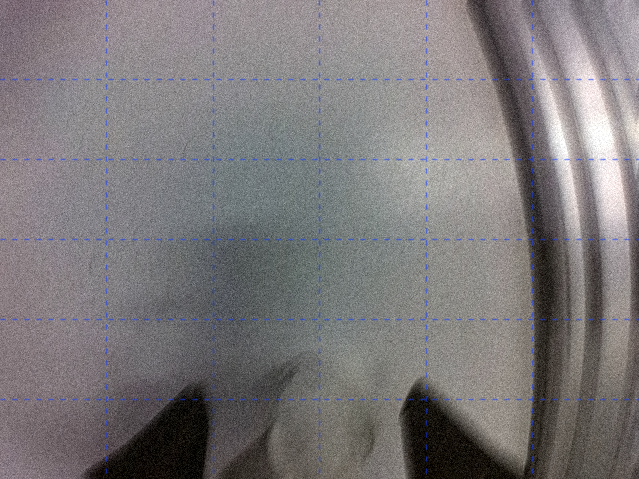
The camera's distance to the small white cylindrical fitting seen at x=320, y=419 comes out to 8.7 cm.
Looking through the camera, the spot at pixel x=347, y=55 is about 11.8 cm away.
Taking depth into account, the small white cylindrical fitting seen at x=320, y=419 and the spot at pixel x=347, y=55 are 12.6 cm apart.
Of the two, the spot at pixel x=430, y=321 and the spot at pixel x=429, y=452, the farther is the spot at pixel x=430, y=321.
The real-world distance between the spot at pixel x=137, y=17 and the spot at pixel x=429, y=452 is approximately 20.1 cm.
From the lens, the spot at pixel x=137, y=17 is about 12.4 cm away.
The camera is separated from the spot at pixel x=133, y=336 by 13.0 cm.
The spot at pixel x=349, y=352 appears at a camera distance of 12.3 cm.
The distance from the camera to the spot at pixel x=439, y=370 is 12.1 cm.
